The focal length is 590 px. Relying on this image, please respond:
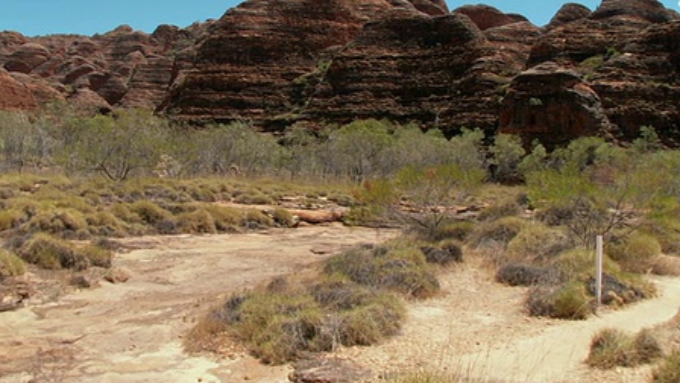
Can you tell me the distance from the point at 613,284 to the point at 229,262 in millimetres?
8955

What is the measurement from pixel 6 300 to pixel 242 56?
67962 millimetres

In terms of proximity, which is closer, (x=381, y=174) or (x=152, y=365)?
(x=152, y=365)

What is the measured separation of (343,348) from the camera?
7.46m

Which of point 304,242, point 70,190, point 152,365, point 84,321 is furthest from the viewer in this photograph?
point 70,190

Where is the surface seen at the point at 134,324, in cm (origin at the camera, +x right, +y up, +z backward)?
(-320, -206, -907)

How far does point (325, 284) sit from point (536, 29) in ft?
248

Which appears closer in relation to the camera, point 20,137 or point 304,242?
point 304,242

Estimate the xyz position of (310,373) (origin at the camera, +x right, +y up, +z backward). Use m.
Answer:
(-0.33, -2.00, -6.55)

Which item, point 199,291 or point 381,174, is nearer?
point 199,291

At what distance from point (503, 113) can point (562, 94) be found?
5.36m

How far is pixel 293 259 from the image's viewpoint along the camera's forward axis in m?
16.2

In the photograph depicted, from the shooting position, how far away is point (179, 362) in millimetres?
7344

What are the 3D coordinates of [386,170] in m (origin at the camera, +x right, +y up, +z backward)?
(3.26, 1.47, -42.65)

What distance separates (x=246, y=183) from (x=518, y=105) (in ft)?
84.8

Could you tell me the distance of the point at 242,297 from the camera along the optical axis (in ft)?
31.3

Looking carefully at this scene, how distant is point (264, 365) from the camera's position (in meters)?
7.17

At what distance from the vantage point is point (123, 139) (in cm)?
3182

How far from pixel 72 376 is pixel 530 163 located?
39.0 m

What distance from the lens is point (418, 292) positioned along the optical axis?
405 inches

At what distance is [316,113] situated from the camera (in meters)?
63.4

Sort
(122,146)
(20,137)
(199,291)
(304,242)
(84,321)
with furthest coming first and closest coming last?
(20,137)
(122,146)
(304,242)
(199,291)
(84,321)

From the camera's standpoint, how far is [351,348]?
7.49 metres
